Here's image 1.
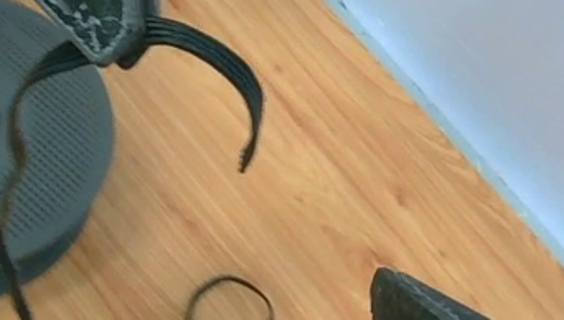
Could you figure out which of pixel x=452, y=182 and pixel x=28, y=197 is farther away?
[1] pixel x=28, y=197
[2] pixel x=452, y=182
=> 2
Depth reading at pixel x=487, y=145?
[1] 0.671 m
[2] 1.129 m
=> 1
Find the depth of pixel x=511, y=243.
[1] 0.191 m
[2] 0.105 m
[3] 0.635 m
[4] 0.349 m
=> 3
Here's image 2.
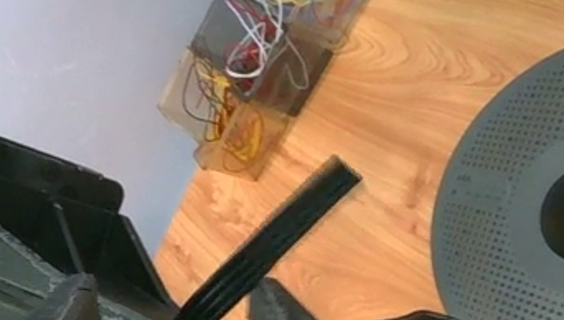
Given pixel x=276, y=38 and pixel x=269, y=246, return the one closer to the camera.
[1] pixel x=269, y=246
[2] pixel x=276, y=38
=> 1
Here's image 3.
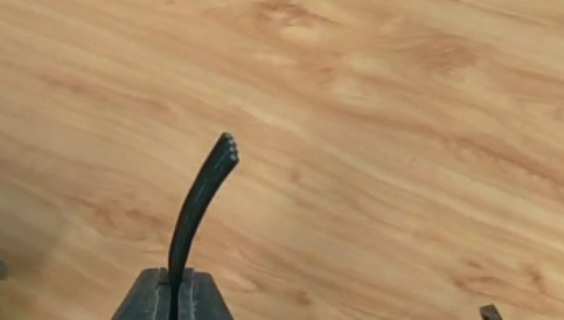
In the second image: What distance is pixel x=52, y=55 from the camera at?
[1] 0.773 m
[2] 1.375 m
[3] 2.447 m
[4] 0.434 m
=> 1
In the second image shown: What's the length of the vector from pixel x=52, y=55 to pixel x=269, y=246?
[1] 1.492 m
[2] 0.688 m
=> 2
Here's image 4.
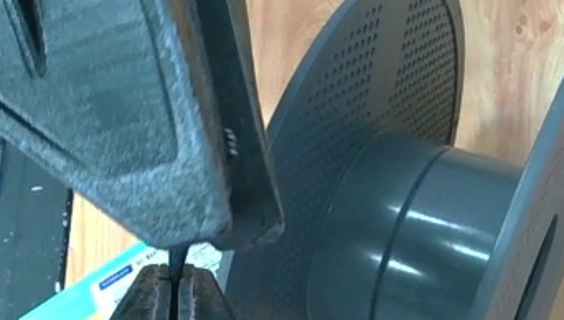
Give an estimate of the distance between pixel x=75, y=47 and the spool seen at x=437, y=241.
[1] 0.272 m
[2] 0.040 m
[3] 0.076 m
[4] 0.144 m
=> 4
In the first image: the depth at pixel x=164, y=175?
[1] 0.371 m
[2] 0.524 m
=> 2
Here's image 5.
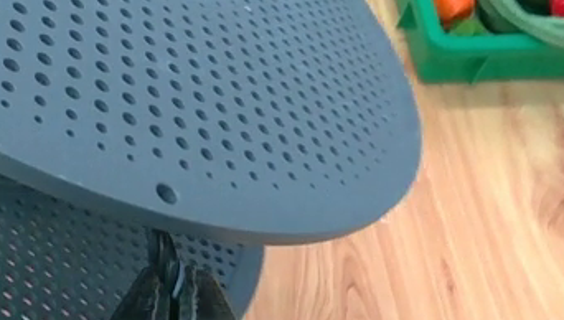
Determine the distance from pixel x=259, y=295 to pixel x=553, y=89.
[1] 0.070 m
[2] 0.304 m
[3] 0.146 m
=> 2
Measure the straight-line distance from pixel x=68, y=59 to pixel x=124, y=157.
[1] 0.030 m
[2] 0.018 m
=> 2
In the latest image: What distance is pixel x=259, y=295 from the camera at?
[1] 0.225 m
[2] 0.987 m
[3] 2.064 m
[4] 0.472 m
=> 4
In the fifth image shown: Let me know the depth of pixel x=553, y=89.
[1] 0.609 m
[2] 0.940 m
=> 1
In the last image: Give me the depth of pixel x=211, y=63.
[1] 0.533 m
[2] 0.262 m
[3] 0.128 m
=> 3
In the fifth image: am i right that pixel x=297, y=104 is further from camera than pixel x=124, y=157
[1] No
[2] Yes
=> 2
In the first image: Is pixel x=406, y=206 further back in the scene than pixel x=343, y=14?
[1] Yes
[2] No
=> 2
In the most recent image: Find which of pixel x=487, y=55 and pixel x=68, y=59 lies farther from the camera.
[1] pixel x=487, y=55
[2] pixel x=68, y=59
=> 1
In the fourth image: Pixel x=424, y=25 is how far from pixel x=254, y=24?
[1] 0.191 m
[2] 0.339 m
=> 1
